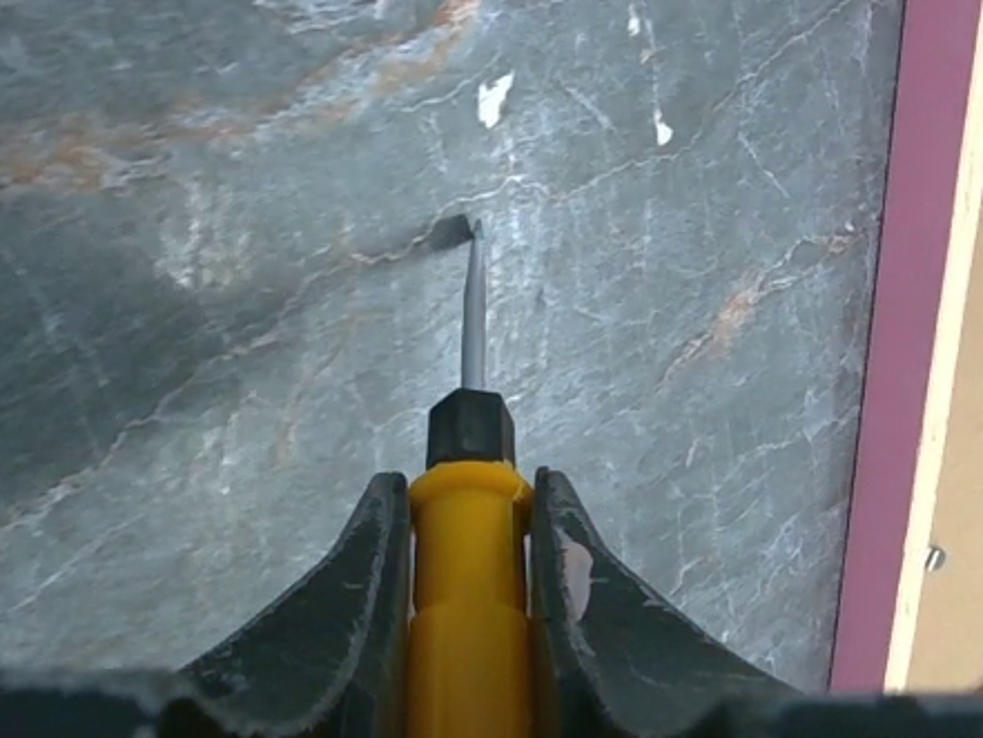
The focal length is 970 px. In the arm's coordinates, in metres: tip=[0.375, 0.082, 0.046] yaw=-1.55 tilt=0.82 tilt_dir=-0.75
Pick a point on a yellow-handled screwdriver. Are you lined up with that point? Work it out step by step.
Yellow-handled screwdriver: at (471, 569)
Going straight down, the gripper lands at: (348, 420)
Error right in the image ≈ -0.019 m (as if seen from straight overhead; perspective puts the point's pixel right of the landing spot)
Error up in the image ≈ 0.005 m (as if seen from straight overhead; perspective puts the point's pixel below the landing spot)
Image right, in the arm's axes = (cos(yaw), sin(yaw)) = (cos(-1.55), sin(-1.55)) = (0.021, -1.000)
Image up, in the arm's axes = (-sin(yaw), cos(yaw)) = (1.000, 0.021)
Move = error right × image right + error up × image up = -0.019 × (0.021, -1.000) + 0.005 × (1.000, 0.021) = (0.005, 0.019) m
Goal = tip + move = (0.375, 0.082) + (0.005, 0.019) = (0.380, 0.101) m
Distance to move = √(0.005² + 0.019²) = 0.01965 m
Lined up (within 0.02 m)? 0.01965 < 0.02, so yes
